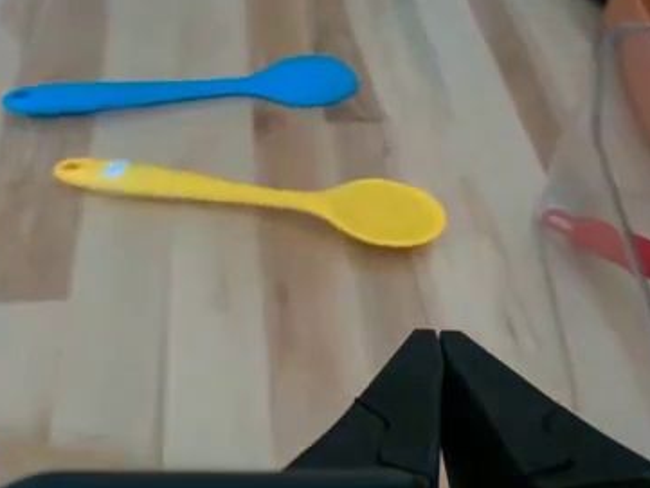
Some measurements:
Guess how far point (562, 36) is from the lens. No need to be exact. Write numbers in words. Forty-four centimetres
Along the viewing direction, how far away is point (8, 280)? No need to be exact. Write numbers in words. Twenty-eight centimetres
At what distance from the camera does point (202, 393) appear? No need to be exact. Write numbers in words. Twenty-five centimetres
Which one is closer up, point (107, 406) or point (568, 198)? Point (107, 406)
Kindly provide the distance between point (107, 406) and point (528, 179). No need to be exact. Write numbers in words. Twenty-six centimetres
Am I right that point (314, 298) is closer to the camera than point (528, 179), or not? Yep
